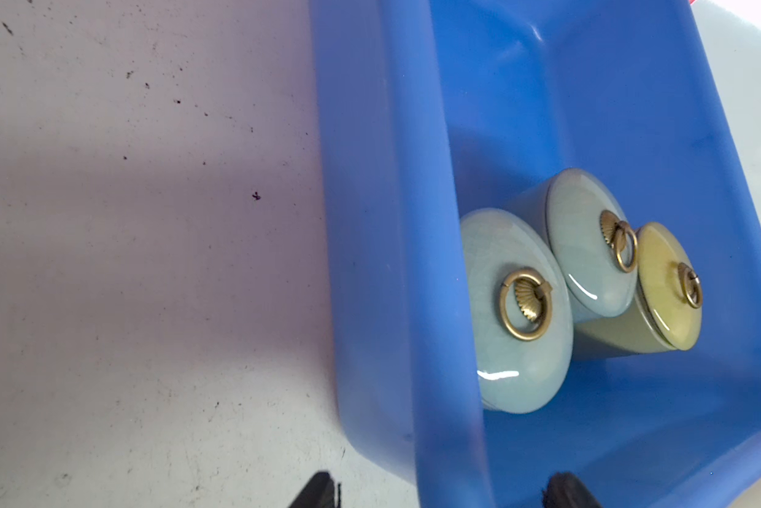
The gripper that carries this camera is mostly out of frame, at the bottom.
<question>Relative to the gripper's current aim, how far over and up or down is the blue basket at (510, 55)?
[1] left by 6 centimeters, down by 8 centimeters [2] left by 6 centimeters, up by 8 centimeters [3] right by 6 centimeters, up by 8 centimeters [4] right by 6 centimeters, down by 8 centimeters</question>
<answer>3</answer>
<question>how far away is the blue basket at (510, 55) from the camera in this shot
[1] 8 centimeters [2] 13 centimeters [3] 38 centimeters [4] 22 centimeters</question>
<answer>3</answer>
